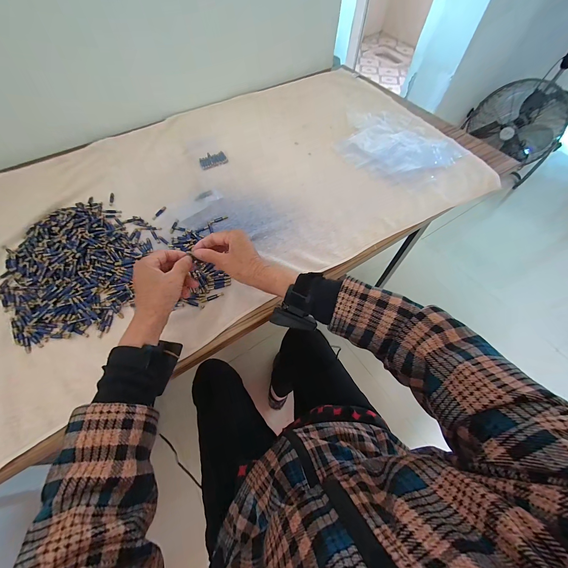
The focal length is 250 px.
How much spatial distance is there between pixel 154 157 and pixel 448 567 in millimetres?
799

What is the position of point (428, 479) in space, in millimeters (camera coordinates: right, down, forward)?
(120, 161, 208)

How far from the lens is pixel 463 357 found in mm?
248

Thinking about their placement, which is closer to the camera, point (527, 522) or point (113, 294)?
point (527, 522)

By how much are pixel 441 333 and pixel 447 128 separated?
72.5 cm

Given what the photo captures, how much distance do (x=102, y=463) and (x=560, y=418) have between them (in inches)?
14.64

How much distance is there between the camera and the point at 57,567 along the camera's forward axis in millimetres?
188

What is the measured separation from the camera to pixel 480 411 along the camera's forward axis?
21.6 centimetres

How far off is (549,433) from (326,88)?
3.134ft

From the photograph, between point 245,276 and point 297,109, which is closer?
point 245,276

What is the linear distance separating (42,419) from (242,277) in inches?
13.54

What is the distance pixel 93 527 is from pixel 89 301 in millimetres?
335

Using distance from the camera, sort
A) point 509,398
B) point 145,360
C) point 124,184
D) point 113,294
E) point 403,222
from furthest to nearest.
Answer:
point 124,184
point 403,222
point 113,294
point 145,360
point 509,398

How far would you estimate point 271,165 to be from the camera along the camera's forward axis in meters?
0.639

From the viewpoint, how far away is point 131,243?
0.503m

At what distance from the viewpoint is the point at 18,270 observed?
466 millimetres

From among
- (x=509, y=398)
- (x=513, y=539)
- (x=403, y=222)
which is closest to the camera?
(x=513, y=539)

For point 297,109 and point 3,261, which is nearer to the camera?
point 3,261

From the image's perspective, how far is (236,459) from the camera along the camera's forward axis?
54.0cm

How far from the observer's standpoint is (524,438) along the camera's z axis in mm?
184

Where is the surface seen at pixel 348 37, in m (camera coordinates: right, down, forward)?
(0.465, -1.792, 1.833)

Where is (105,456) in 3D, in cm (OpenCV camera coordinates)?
(-16.4, 15.8, 23.1)

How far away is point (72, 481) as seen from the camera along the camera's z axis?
213 millimetres
